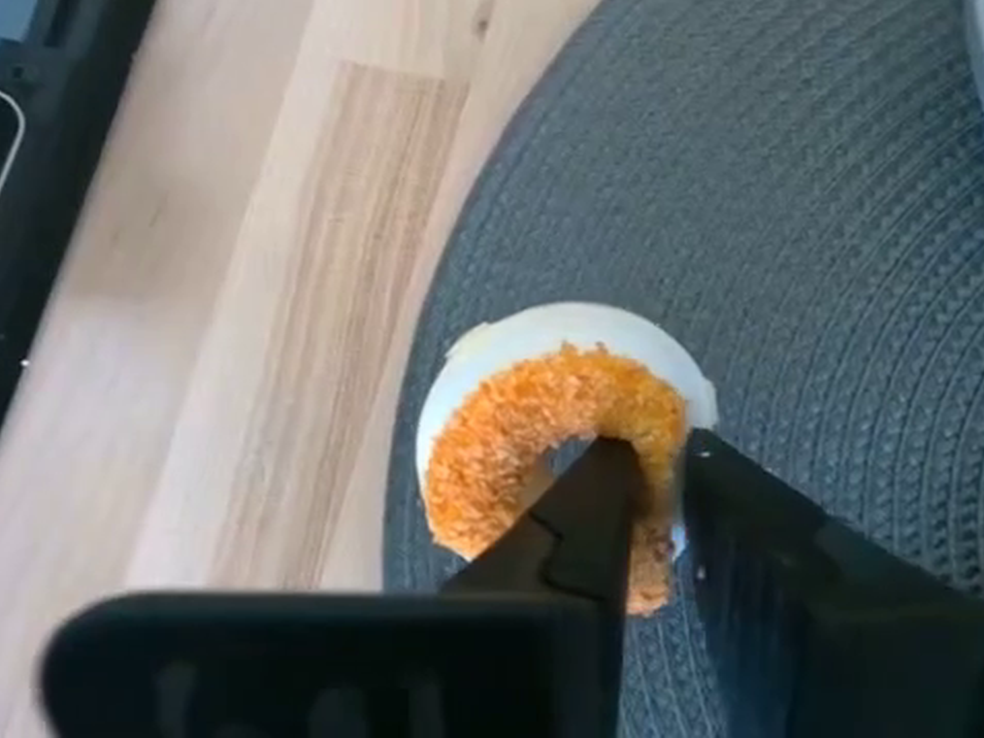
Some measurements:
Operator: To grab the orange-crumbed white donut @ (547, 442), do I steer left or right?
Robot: left
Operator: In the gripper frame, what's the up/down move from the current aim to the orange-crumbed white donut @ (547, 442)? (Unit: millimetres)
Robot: up by 11
